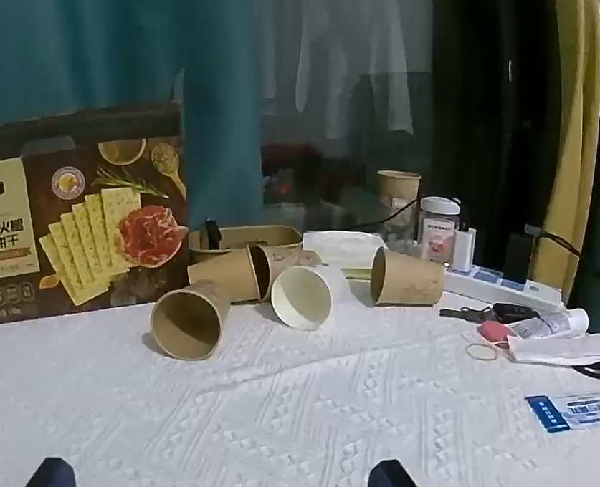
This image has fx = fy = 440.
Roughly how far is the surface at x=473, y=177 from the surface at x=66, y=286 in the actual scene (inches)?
Around 42.7 inches.
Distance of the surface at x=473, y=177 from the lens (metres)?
The surface at x=473, y=177 sits about 1.194 metres away.
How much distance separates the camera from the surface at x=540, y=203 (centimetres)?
It's about 98.1 centimetres away.
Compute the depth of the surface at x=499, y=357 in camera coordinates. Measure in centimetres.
Maybe 44.5 centimetres.
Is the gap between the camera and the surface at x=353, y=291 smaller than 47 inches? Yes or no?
Yes
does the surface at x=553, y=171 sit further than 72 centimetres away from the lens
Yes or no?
Yes
